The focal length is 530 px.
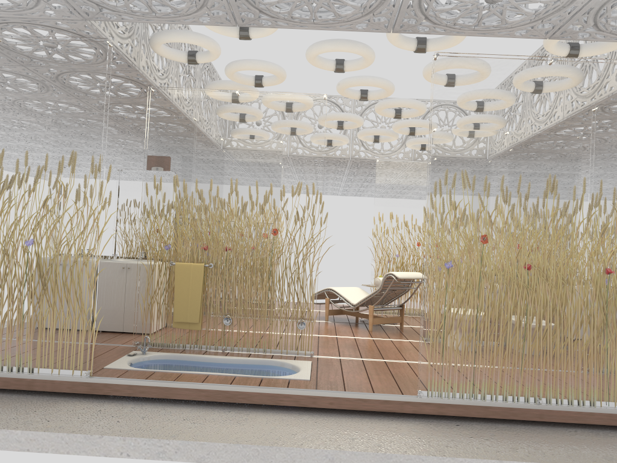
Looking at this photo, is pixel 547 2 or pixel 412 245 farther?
pixel 412 245

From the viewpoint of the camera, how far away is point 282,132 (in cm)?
532

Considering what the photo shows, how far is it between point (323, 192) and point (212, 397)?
13.2 metres

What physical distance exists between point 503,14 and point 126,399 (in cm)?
398

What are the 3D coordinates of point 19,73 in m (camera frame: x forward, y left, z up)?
(4.13, 2.23, 1.22)

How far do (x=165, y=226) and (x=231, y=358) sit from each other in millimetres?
1456

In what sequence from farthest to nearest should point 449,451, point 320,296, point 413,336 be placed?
1. point 320,296
2. point 413,336
3. point 449,451

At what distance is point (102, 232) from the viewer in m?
4.12

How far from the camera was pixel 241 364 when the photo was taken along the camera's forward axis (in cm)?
497

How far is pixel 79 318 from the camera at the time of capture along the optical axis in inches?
160

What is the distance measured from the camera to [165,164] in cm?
534

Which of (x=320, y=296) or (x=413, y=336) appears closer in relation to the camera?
(x=413, y=336)

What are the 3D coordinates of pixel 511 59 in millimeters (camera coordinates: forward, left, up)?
(4030, -1529, 1293)

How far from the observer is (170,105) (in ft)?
17.6

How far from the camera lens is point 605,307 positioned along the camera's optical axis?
3963 mm

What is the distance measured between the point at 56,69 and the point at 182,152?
147 cm

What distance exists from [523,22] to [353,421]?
315 centimetres

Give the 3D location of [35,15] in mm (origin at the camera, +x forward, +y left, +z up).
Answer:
(4211, 2154, 1702)

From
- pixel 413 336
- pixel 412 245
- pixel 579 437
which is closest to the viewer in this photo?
pixel 579 437

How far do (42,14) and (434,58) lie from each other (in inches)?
121

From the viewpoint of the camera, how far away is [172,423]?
3645mm

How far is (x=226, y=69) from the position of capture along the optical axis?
6.06 metres

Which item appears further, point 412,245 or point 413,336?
point 412,245
